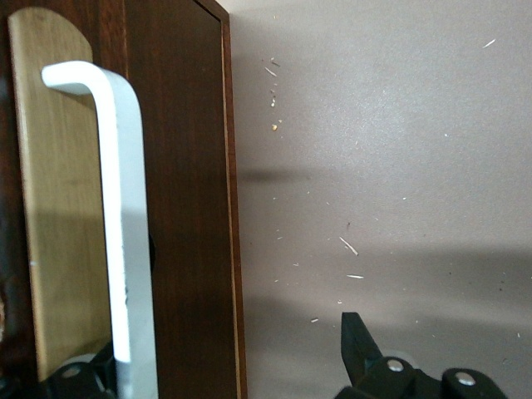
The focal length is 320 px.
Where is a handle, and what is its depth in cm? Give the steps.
Pixel: (78, 78)
Edges: (83, 61), (156, 365)
Span in the image = √((156 − 83)² + (365 − 61)²) = 313 px
Actual span ≈ 11.1 cm
Depth = focal length × actual span / span in the image = 320 × 11.1 / 313 = 11.3 cm
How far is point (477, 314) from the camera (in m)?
0.20
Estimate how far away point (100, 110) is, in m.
0.11
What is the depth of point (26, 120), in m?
0.11
